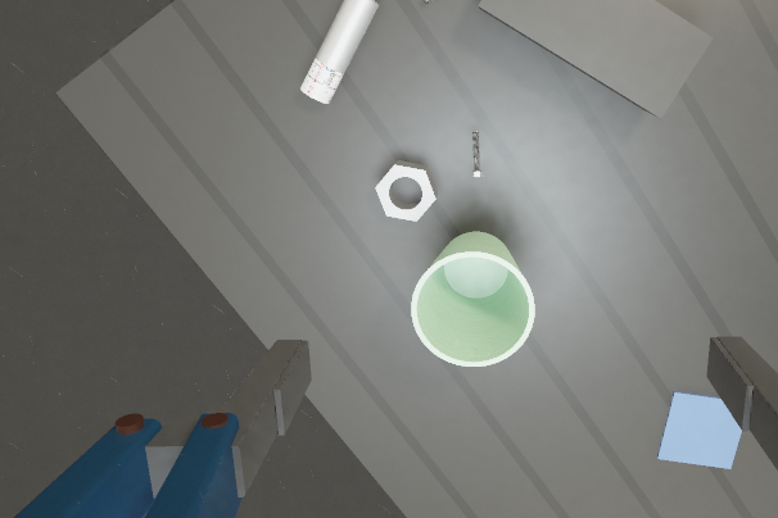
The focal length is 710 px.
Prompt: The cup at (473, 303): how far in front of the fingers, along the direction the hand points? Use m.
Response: 0.271

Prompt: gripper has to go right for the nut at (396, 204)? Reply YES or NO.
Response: NO

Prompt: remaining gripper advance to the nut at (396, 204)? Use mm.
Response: 269

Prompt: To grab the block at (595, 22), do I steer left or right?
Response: right

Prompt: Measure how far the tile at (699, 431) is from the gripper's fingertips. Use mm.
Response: 363

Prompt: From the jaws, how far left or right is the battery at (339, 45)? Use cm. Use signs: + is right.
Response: -8.7

